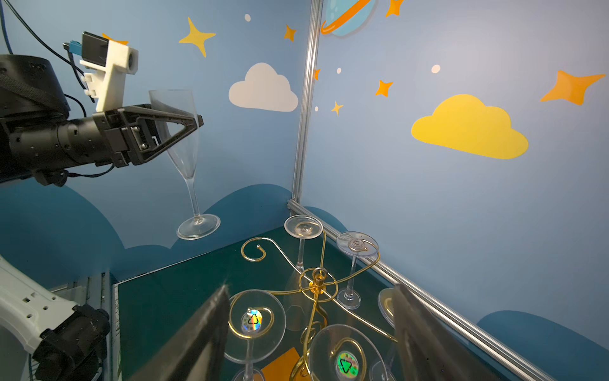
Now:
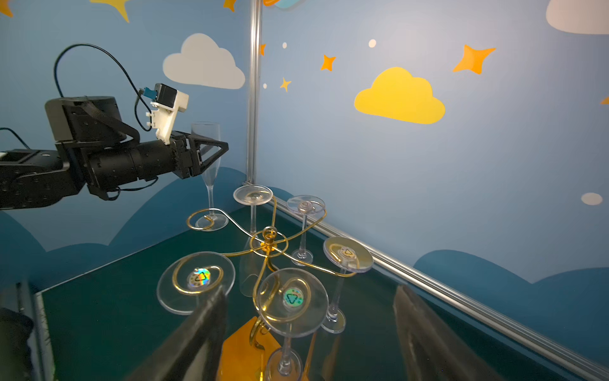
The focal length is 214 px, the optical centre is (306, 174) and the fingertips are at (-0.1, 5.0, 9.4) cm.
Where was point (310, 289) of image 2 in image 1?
[365, 357]
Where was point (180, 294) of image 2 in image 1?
[234, 336]
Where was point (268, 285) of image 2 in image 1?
[320, 342]
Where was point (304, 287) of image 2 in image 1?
[358, 354]
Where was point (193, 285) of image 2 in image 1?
[246, 329]
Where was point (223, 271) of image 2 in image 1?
[274, 315]
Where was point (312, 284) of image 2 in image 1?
[368, 351]
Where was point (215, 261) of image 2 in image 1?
[266, 302]
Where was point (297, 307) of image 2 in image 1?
[352, 378]
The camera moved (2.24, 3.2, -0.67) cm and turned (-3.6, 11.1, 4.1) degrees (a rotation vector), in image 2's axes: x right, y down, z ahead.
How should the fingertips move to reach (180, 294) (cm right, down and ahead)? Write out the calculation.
In image 1: (234, 336)
Lens distortion: small
Without the rotation = (234, 336) rotated by (3.6, -11.1, -4.1) degrees = (201, 334)
Parallax in y = 334 - 294 = 40 px
Pixels from centre = 334 - 174 = 160 px
Depth = (focal length × move down - pixels from centre × move ahead) / parallax = (214 × 3.2 - 160 × (-0.67)) / 40 = (684.8 - (-107.2)) / 40 = 792 / 40 = 19.8 cm
Right of the camera ≈ -11.7 cm
Down from the camera ≈ 10.5 cm
Offset = (right, down, depth) - fingertips = (-11.7, 10.5, 19.8) - (-0.1, 5.0, 9.4) = (-11.6, 5.5, 10.4) cm
Between the fingers? no
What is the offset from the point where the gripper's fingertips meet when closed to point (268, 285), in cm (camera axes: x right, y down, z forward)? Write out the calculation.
In image 1: (320, 342)
Lens distortion: small
Without the rotation = (320, 342) rotated by (3.6, -11.1, -4.1) degrees = (290, 321)
Parallax in y = 321 - 285 = 36 px
Pixels from centre = 321 - 174 = 147 px
Depth = (focal length × move down - pixels from centre × move ahead) / parallax = (214 × 3.2 - 147 × (-0.67)) / 36 = (684.8 - (-98.49)) / 36 = 783.29 / 36 = 21.8 cm
Right of the camera ≈ -3.8 cm
Down from the camera ≈ 10.7 cm
Offset = (right, down, depth) - fingertips = (-3.8, 10.7, 21.8) - (-0.1, 5.0, 9.4) = (-3.7, 5.7, 12.4) cm
Between the fingers? no
